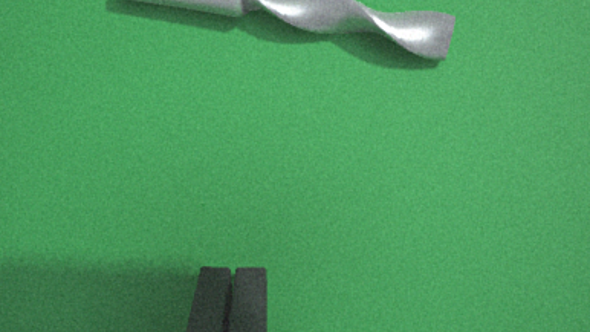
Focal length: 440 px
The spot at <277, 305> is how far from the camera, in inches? The camera is 4.5 inches from the spot at <277, 305>.
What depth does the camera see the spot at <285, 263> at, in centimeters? The depth is 11.4 centimeters.
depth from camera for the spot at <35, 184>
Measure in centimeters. Estimated at 13.0 centimeters.
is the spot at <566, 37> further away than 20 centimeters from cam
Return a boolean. false
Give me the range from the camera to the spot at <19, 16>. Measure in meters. Its depth is about 0.135 meters.
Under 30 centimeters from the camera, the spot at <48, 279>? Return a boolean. true
